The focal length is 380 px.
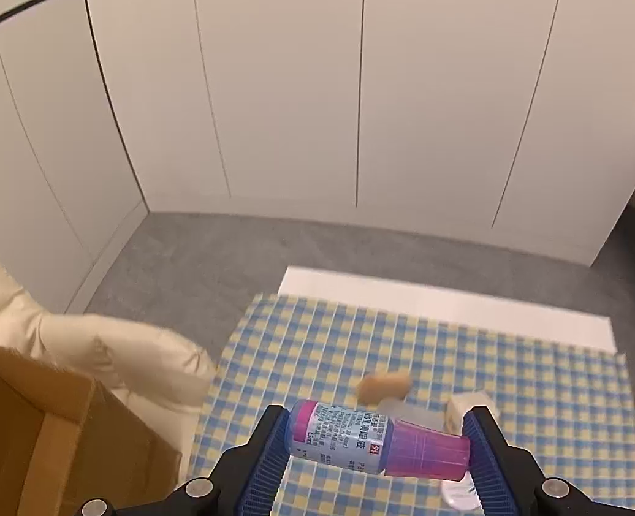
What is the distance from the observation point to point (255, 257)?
4.199ft

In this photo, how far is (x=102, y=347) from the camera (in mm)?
455

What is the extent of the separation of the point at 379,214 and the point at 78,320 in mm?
1015

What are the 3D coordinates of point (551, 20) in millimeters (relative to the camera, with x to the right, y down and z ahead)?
(534, -631, 670)

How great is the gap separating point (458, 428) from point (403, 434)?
31.5 centimetres

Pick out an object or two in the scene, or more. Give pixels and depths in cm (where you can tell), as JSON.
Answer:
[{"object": "pale block", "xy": [465, 405]}, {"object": "small bottle", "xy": [353, 436], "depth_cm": 9.7}, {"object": "open cardboard box", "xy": [28, 458]}]

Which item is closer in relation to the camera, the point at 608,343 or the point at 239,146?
the point at 608,343

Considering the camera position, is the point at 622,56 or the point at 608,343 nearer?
the point at 608,343

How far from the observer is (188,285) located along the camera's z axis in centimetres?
121.6

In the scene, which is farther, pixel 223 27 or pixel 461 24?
pixel 223 27

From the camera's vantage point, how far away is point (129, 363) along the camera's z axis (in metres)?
0.457

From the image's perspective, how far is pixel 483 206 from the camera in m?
1.142

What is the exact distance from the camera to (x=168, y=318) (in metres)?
1.130

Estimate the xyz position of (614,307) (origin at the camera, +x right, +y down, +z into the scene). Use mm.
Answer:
(1041, 134, 1024)

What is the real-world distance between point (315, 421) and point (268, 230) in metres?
1.288

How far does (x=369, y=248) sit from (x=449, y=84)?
1.976 feet

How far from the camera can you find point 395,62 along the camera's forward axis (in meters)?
0.895

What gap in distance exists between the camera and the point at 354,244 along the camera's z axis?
1.285 meters
